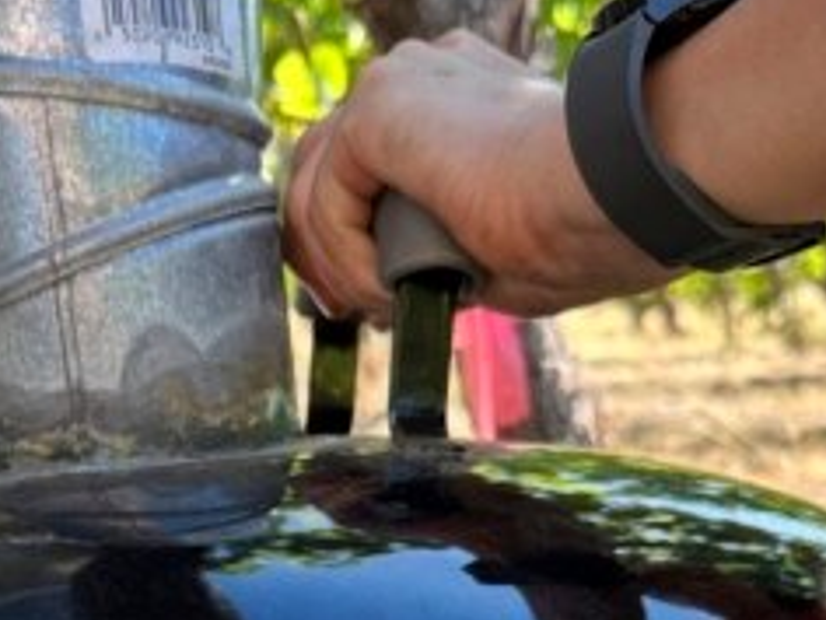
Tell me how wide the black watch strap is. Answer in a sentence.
The real width of the black watch strap is roughly 2.2 centimetres.

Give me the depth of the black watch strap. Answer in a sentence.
Measured from the camera, the black watch strap is 65.5 centimetres away.

